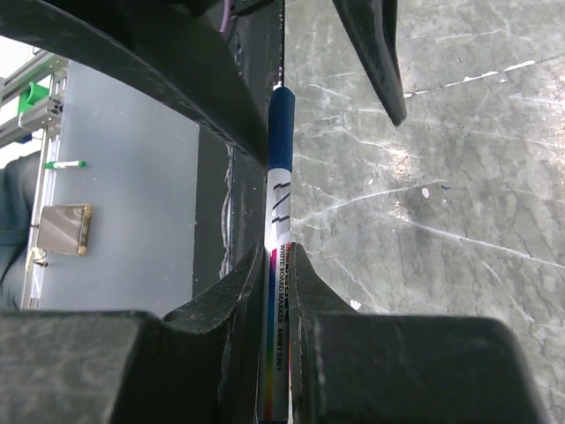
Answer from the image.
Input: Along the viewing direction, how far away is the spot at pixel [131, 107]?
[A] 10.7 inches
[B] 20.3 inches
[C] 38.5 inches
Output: [B]
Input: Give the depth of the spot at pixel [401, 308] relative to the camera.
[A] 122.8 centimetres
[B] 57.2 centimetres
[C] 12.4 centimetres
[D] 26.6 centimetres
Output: [D]
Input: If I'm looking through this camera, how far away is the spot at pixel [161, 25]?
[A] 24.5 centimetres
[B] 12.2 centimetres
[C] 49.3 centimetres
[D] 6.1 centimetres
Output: [B]
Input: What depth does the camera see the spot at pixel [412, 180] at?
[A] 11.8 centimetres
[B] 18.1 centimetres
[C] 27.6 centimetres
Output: [C]
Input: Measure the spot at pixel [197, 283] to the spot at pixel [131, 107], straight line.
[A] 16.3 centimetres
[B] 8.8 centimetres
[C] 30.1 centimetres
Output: [C]
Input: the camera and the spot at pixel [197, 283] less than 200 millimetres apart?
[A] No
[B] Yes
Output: [A]
